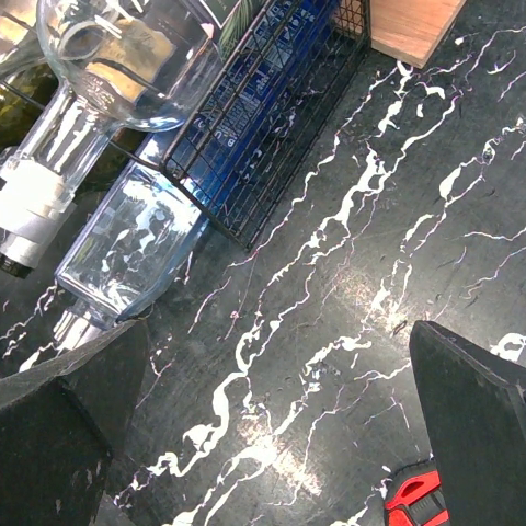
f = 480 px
Operator: Which of the image's two halves, right or left, should you print if you want the wine bottle seen at 4,115 in the print?
Robot: left
Operator: If I widen the canvas only on the side where the wine bottle seen at 4,115 lies relative to the gripper, do I extend the right or left edge?
Robot: left
